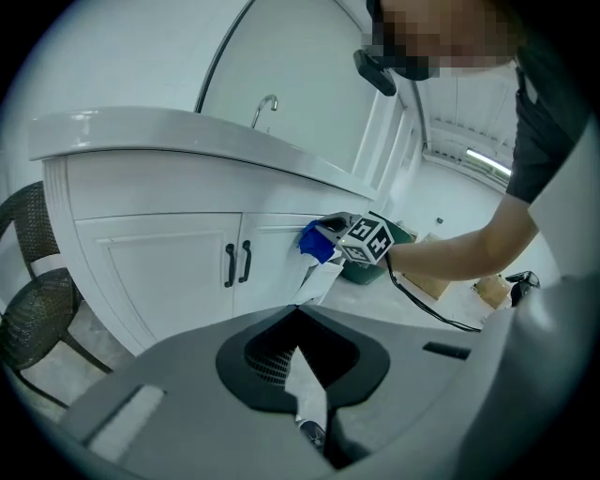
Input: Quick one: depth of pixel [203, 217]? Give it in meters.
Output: Approximately 0.218 m.
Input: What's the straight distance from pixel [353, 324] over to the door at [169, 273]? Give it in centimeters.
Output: Approximately 31.2 cm.
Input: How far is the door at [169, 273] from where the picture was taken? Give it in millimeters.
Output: The door at [169, 273] sits about 210 mm away.
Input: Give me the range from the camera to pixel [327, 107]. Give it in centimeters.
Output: The depth is 86.5 cm.
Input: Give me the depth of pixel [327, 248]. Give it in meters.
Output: Close to 0.401 m.
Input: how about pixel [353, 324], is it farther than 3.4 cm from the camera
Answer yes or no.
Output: yes
